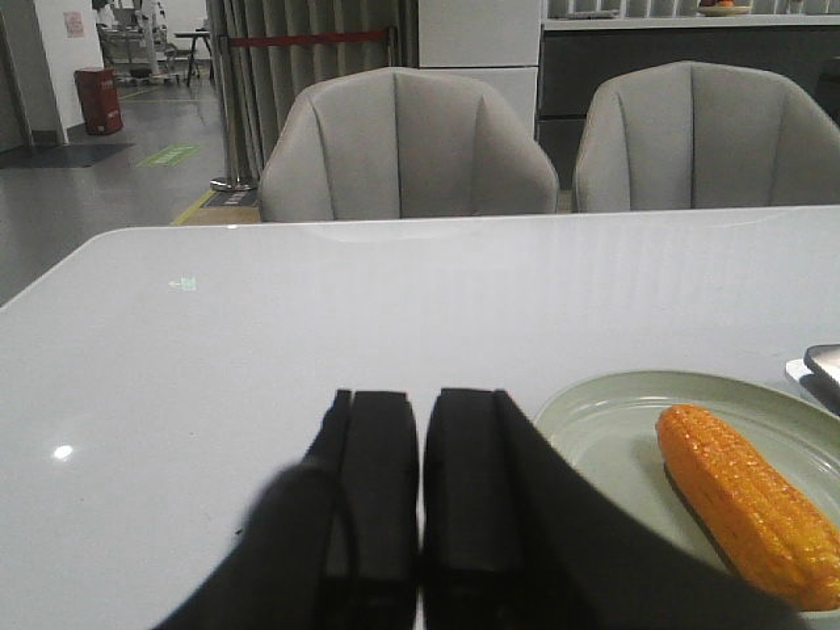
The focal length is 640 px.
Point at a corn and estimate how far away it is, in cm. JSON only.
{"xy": [771, 532], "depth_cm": 28.5}
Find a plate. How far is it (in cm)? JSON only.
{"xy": [599, 420], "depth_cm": 41.5}
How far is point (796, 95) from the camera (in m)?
1.099
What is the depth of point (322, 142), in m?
1.065
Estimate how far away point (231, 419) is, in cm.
45.3
